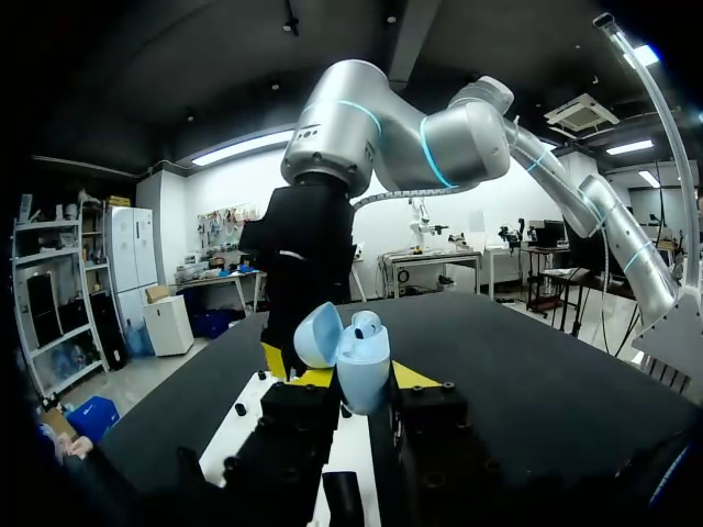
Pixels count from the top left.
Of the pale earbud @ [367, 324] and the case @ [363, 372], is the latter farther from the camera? no
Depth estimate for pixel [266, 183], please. Around 2.89 meters.
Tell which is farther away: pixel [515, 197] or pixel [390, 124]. Pixel [515, 197] lies farther out.
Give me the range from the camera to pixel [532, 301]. Pixel [532, 301] sits about 2.34 meters away.
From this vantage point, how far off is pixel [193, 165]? Its depth is about 2.64 meters.
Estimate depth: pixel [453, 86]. It's 2.18 meters away.
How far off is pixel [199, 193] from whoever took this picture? The camera is 2.85 meters from pixel [199, 193].
